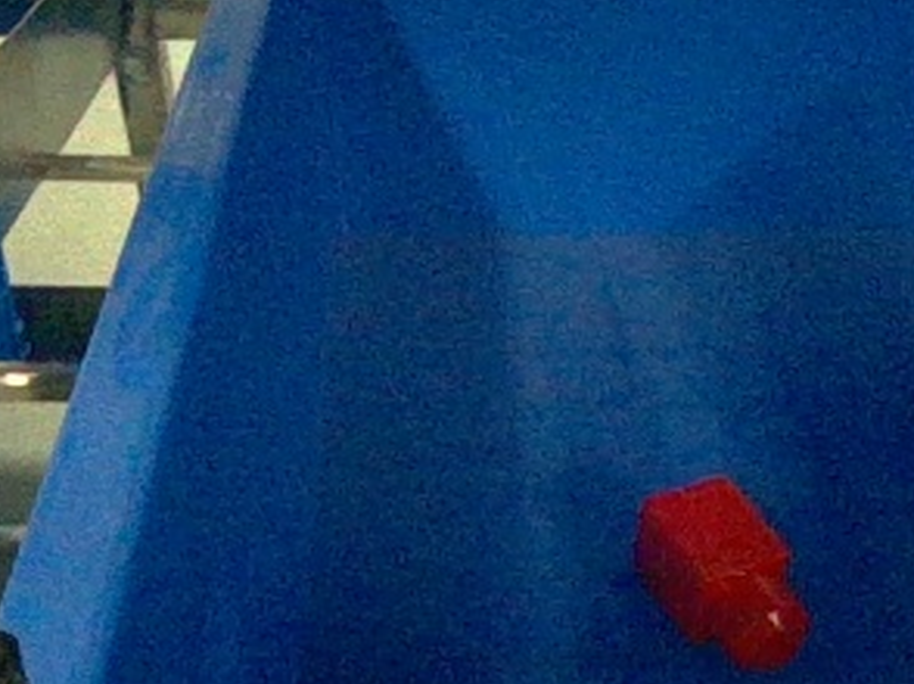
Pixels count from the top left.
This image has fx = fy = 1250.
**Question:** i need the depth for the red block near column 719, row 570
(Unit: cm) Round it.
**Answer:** 37 centimetres

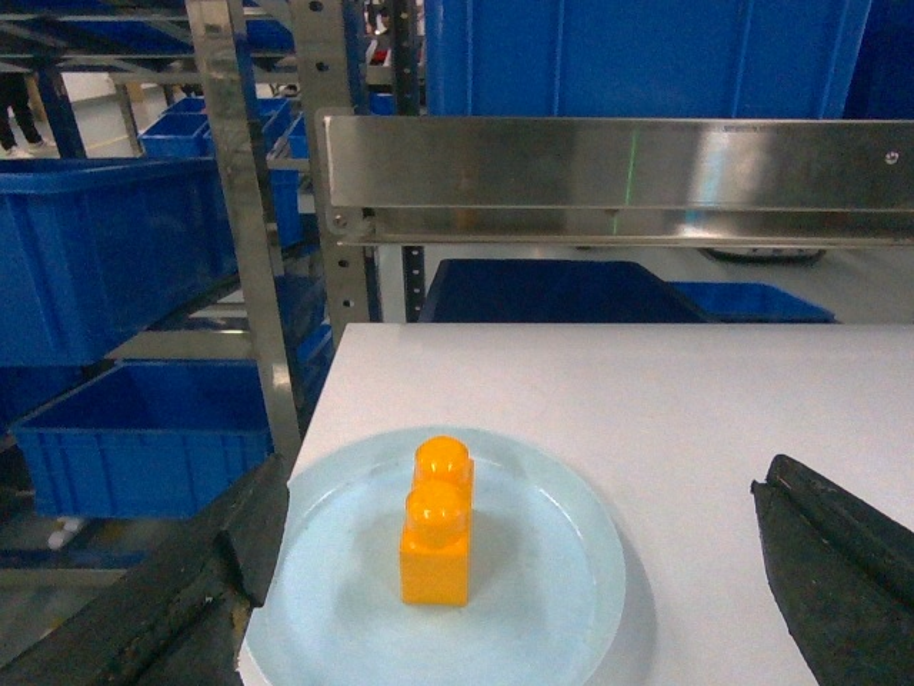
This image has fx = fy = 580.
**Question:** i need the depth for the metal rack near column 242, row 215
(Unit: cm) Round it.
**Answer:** 59 centimetres

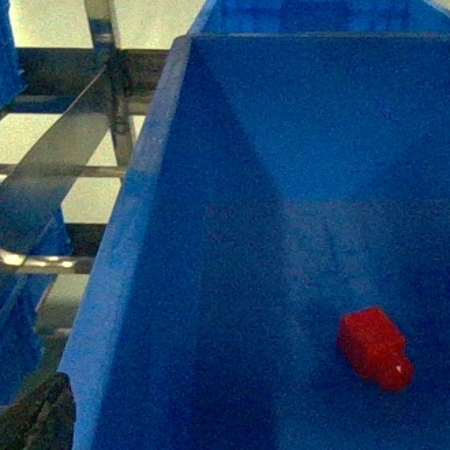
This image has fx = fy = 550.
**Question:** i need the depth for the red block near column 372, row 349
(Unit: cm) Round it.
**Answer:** 37 centimetres

